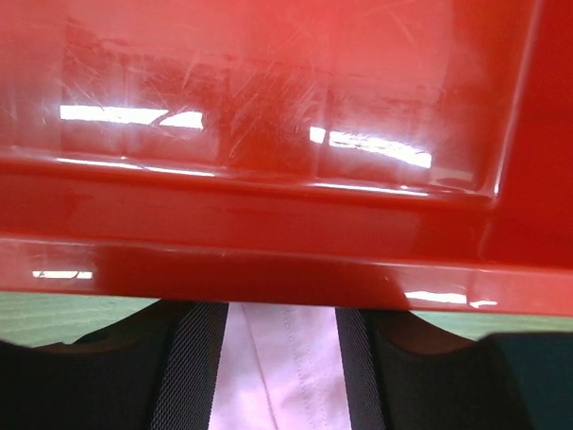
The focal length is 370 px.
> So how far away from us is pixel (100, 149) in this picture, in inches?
6
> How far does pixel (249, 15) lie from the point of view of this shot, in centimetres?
14
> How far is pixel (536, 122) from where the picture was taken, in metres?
0.15
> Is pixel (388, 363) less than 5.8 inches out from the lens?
yes
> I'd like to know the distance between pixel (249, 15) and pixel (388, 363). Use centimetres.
13
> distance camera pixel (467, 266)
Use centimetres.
9
